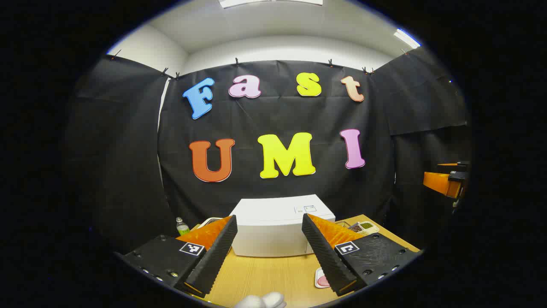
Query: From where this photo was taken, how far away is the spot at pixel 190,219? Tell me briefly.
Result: 716 millimeters.
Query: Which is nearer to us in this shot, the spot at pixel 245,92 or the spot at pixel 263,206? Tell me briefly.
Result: Going with the spot at pixel 263,206.
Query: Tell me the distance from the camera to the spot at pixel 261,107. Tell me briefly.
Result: 809 millimeters or so.
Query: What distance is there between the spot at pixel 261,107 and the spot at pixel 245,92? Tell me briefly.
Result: Somewhere around 168 millimeters.
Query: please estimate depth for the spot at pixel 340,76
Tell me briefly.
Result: It's 831 millimeters away.
